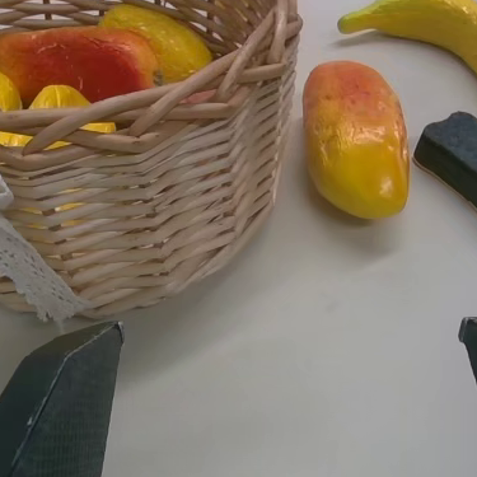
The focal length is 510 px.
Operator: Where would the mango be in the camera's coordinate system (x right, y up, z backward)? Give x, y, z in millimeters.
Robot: (59, 76, -248)
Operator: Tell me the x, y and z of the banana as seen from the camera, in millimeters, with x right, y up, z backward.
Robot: (148, 190, -340)
